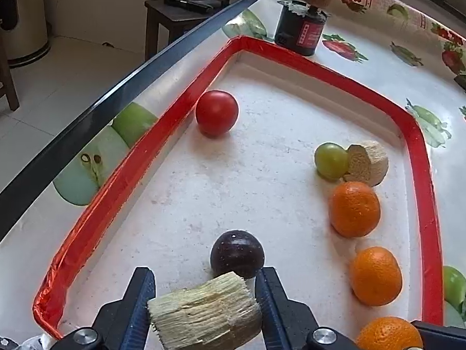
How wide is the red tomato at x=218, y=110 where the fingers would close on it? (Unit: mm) 31 mm
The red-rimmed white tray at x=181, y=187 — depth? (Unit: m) 0.199 m
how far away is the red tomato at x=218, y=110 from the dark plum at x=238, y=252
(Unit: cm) 10.8 cm
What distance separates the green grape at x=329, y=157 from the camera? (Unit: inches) 8.3 in
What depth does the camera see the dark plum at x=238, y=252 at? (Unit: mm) 152 mm
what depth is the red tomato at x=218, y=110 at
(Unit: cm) 21.7 cm
